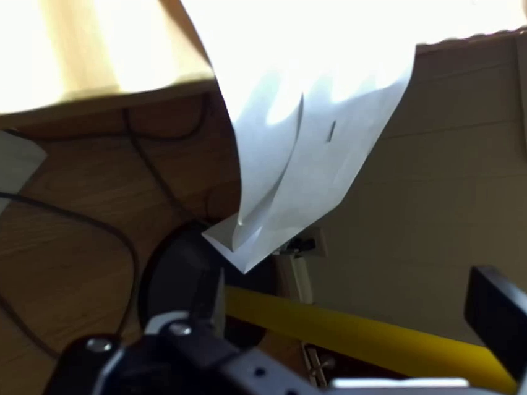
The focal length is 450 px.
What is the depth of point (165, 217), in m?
0.911
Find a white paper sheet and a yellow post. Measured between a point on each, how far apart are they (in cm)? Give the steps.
White paper sheet: pixel (329, 50), depth ≈ 15.6 cm
Yellow post: pixel (420, 354), depth ≈ 63.9 cm
Difference across the image ≈ 31.3 cm
Depth difference = 63.9 - 15.6 = 48.3 cm
Total distance = sqrt(difference across the image^2 + depth difference^2) = sqrt(31.3^2 + 48.3^2) = 57.6 cm
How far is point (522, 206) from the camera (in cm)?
76.6
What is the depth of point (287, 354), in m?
1.225
